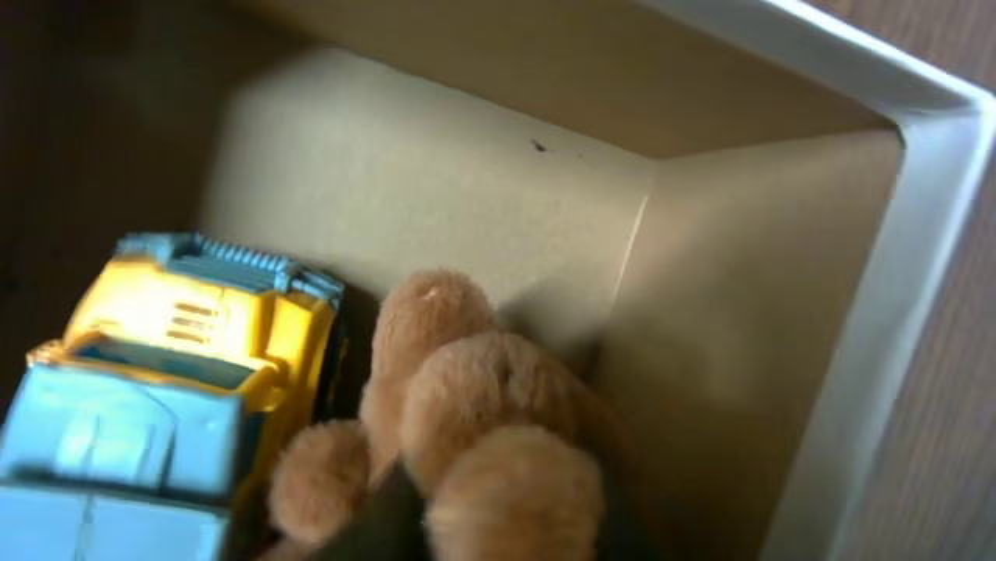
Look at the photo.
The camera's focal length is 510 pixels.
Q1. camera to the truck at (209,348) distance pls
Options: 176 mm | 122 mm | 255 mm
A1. 122 mm

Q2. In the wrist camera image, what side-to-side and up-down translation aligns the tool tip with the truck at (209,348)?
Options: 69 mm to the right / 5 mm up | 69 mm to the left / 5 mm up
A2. 69 mm to the left / 5 mm up

